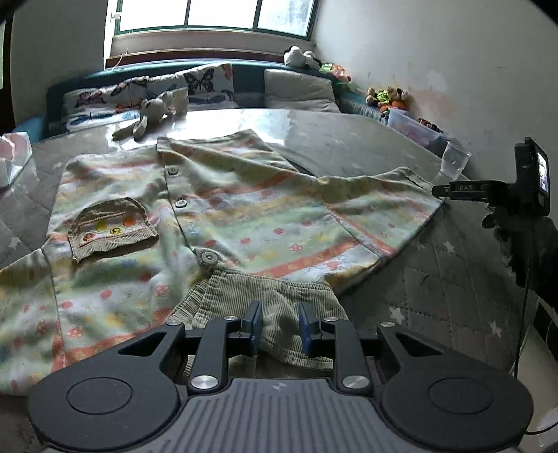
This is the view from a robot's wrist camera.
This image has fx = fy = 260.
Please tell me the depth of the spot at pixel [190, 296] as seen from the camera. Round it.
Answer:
0.17 m
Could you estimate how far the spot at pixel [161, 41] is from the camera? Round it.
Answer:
1.57 m
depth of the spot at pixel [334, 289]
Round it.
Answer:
0.19 m
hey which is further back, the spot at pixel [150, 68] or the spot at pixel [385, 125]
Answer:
The spot at pixel [150, 68]
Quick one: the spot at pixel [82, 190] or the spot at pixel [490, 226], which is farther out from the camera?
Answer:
The spot at pixel [490, 226]
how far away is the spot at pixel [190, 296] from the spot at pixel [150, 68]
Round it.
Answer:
1.81 m
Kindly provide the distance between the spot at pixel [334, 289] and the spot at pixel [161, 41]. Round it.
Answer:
2.54 m
